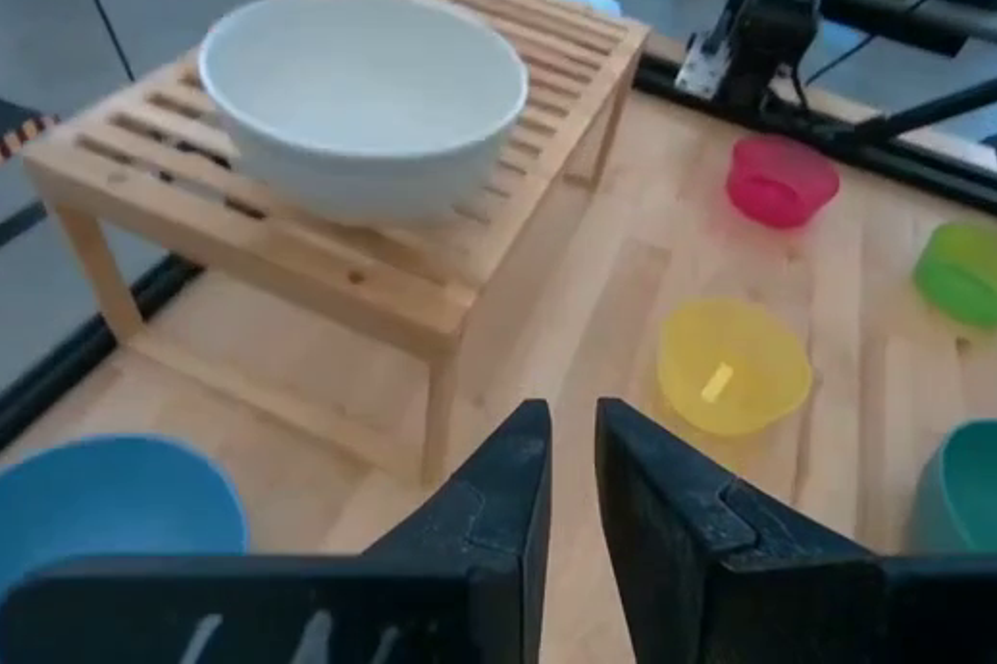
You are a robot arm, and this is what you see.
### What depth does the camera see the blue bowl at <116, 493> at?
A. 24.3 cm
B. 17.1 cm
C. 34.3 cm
C

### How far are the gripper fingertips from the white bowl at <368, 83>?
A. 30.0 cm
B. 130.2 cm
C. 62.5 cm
A

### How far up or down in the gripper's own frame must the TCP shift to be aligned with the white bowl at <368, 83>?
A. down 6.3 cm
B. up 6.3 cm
B

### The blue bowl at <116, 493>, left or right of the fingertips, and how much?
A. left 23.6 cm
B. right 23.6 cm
A

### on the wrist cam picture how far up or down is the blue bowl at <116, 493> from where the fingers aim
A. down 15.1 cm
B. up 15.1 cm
A

